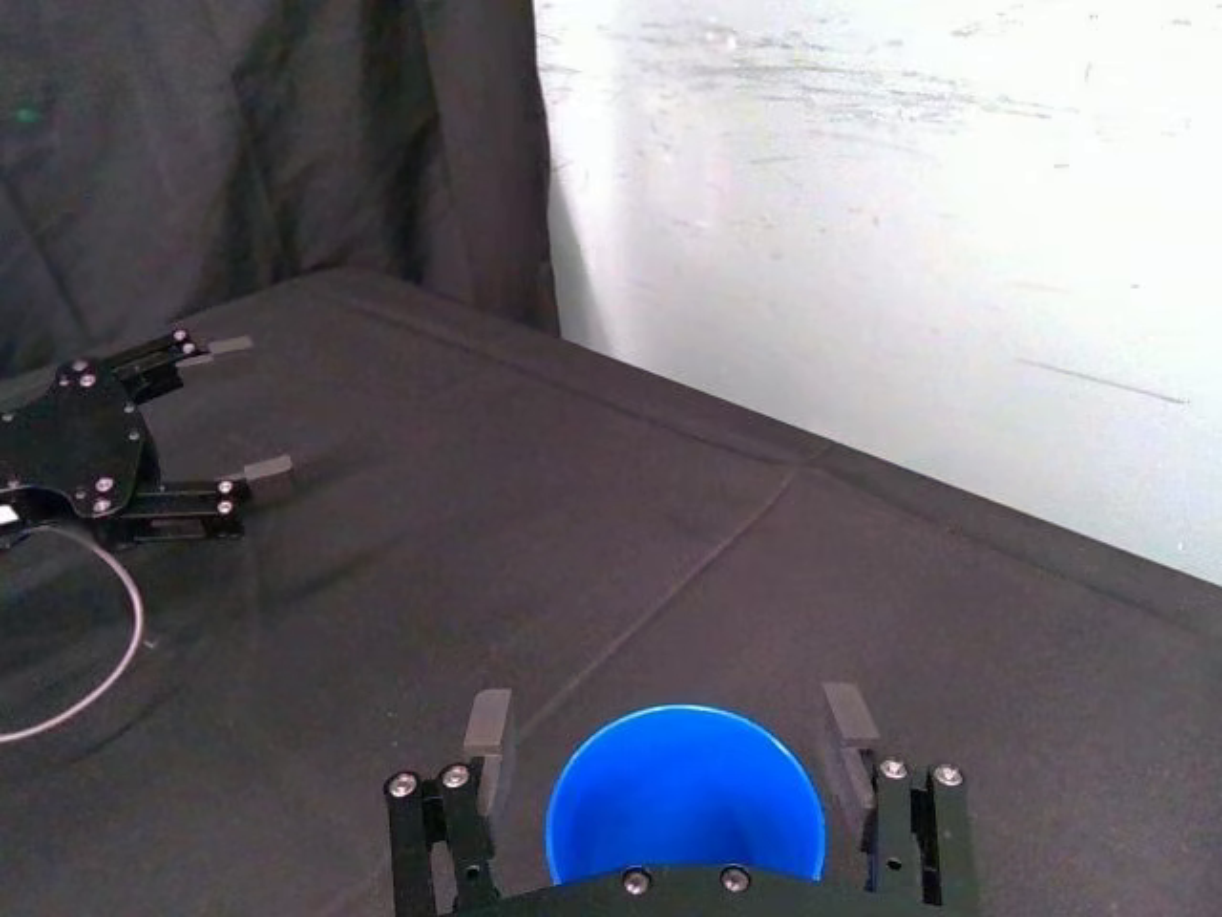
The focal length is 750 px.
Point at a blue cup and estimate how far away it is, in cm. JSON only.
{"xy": [673, 784], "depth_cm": 21.2}
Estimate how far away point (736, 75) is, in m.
0.689
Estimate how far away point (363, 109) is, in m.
0.712
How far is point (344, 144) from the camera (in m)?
0.721
